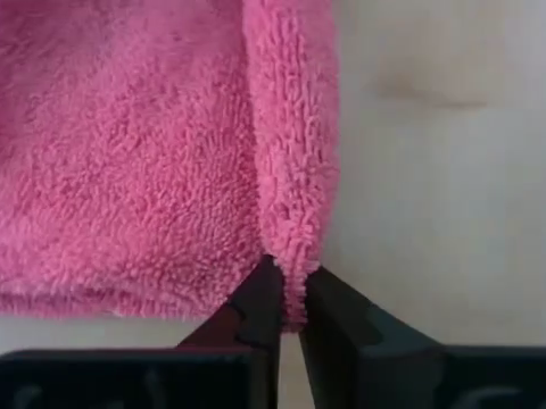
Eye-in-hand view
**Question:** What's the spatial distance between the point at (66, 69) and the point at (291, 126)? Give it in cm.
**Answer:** 8.5 centimeters

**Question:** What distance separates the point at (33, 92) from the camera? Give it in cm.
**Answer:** 12.5 centimeters

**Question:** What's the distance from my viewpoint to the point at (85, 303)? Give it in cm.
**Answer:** 11.6 centimeters

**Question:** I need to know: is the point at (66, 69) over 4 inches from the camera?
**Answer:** Yes

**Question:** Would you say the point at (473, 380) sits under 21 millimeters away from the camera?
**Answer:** No

